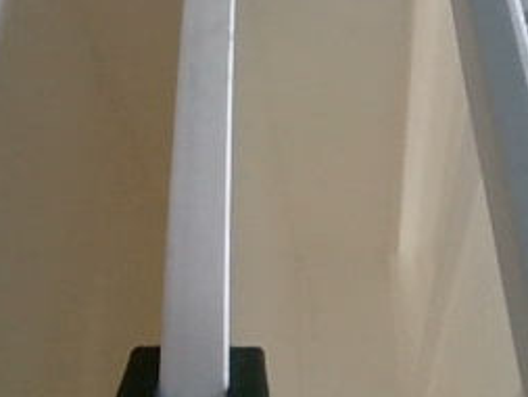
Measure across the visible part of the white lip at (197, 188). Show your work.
Physical span ≈ 1.2 cm
Opposite edges: (169, 188), (232, 189)
Span in pixels = sqrt((232 - 169)^2 + (189 - 188)^2) = 63 px
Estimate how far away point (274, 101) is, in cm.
31.9
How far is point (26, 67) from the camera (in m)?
0.23
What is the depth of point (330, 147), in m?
0.34
